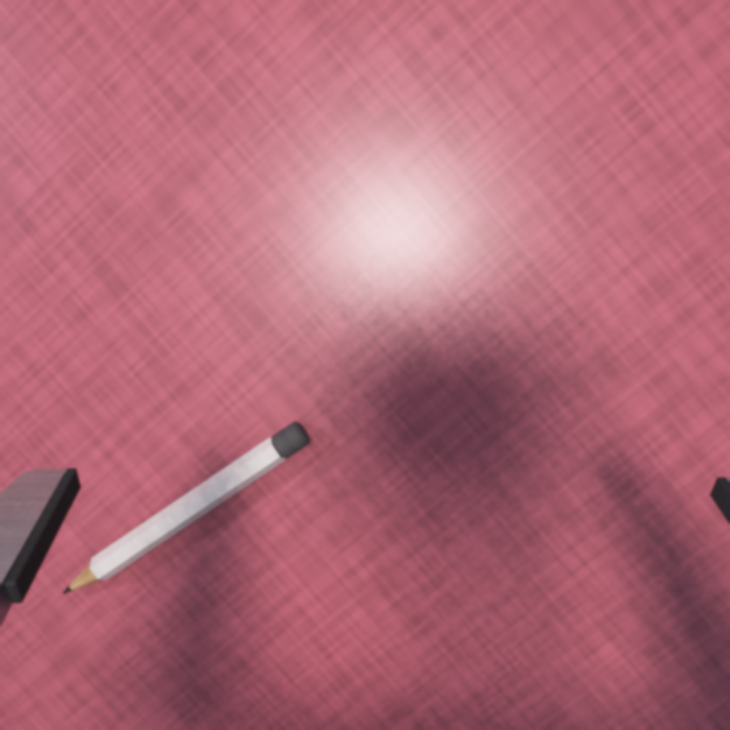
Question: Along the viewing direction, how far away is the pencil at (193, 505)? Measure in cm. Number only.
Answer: 24.5

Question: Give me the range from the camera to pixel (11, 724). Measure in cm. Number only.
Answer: 27.2

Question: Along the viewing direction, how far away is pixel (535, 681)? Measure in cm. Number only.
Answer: 25.4

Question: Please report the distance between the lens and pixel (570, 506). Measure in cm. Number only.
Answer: 24.5

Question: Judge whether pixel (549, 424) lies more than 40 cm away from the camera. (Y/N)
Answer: N

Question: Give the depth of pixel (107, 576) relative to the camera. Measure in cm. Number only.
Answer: 25.4

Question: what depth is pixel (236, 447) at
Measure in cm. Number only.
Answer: 25.2

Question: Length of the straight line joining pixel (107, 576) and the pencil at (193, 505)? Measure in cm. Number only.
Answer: 4.8

